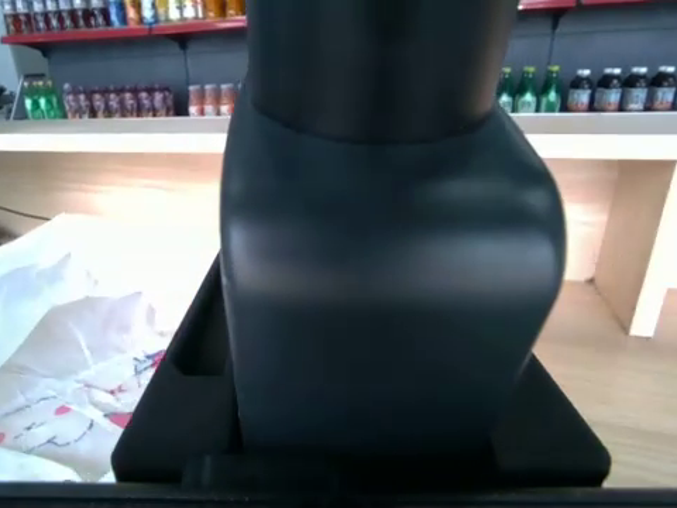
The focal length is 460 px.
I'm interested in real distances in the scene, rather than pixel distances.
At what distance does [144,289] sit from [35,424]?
15.2 centimetres

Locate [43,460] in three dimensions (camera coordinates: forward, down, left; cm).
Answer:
(29.3, 13.7, 19.6)

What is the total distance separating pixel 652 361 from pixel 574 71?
1.607m

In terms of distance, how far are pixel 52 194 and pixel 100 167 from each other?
10.3cm

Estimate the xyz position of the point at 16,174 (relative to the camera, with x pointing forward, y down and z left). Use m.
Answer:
(0.630, -0.114, 0.460)

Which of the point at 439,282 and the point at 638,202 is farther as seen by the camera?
the point at 638,202

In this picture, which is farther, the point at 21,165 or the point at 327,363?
the point at 21,165

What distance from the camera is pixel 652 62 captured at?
166.5 cm

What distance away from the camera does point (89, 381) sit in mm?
370

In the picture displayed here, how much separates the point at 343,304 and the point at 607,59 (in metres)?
1.998

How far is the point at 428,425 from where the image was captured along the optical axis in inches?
2.62

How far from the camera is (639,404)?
360 millimetres

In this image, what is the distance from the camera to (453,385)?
0.202 feet

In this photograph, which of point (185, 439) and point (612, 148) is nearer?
point (185, 439)

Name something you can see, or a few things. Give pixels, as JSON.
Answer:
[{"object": "bottle", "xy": [525, 98]}]

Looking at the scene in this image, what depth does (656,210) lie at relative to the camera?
0.403 metres

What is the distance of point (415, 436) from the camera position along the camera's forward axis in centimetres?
6.8

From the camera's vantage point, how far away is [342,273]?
50mm
